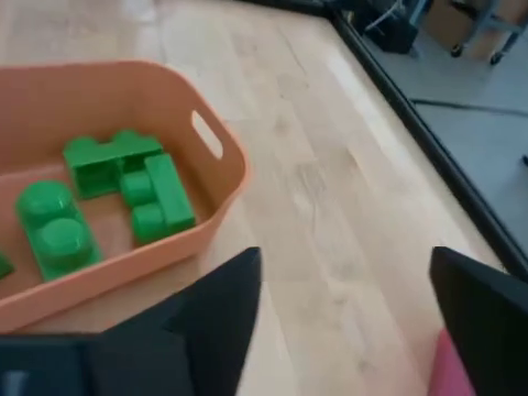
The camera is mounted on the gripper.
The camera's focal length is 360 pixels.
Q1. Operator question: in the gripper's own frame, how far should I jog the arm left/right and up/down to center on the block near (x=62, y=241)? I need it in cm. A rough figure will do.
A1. You'd move 15 centimeters left and 4 centimeters down.

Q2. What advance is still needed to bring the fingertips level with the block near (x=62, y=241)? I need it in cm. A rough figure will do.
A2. Roughly 8 centimeters ahead of the tips.

